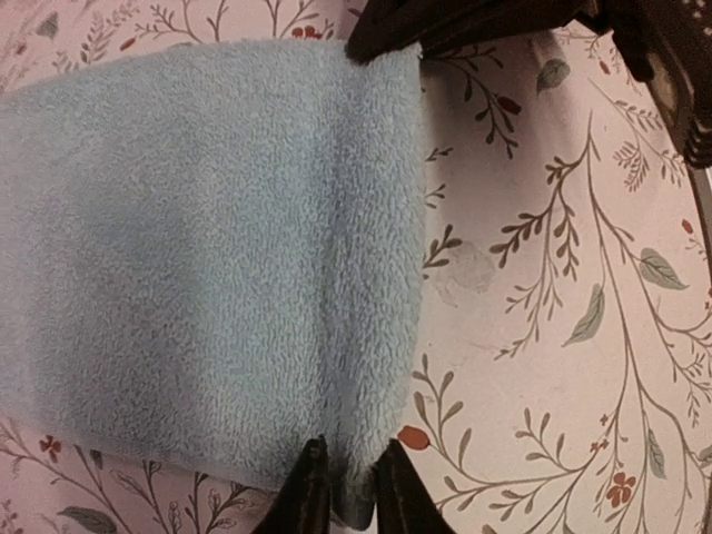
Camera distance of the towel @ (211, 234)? 11.9 cm
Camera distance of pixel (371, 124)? 11.9 cm
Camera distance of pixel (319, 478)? 7.2 cm
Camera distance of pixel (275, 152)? 12.3 cm
